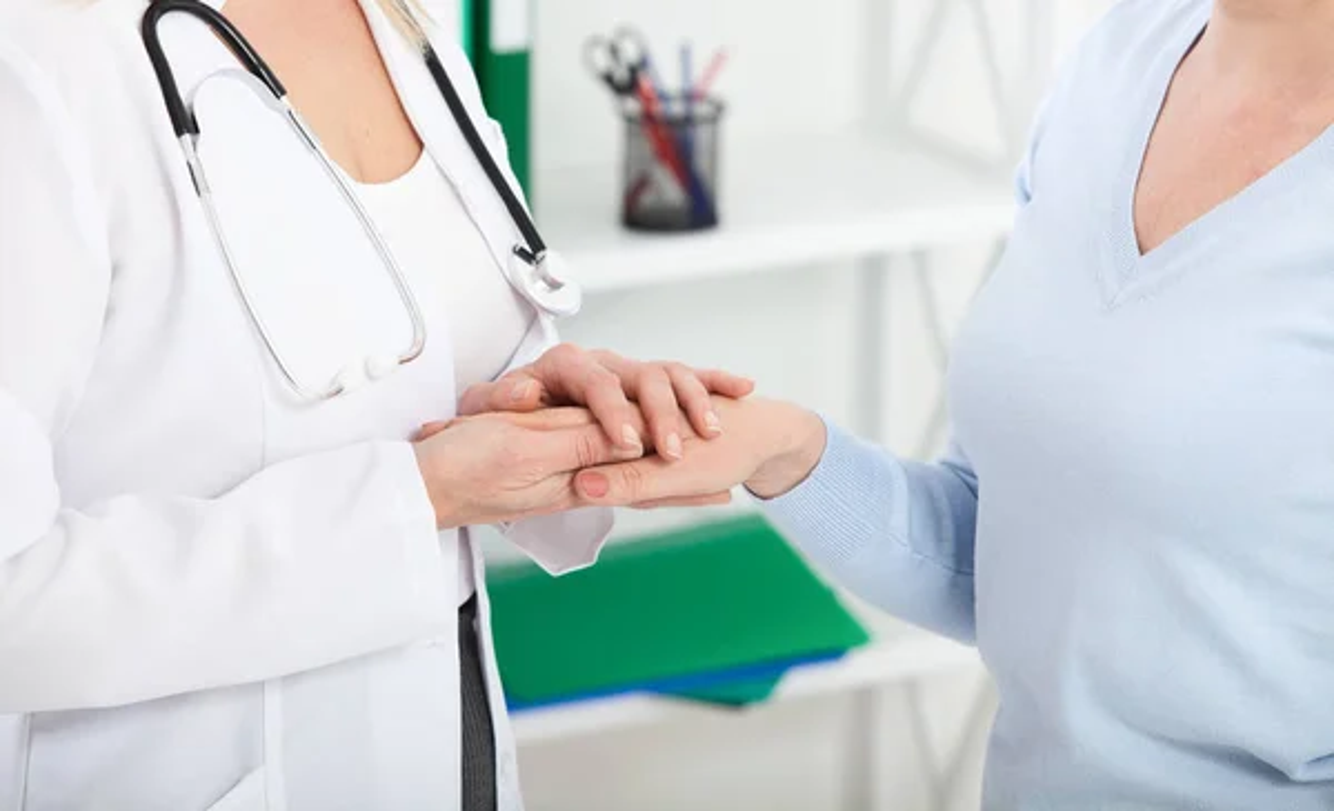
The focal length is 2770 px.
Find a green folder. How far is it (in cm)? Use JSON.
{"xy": [670, 618], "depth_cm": 242.8}
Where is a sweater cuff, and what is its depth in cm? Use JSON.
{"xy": [841, 498], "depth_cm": 192.1}
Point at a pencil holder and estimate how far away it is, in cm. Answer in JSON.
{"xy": [672, 167], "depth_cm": 225.7}
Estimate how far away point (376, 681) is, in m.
1.729
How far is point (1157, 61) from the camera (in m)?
1.867
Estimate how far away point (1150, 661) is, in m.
1.756
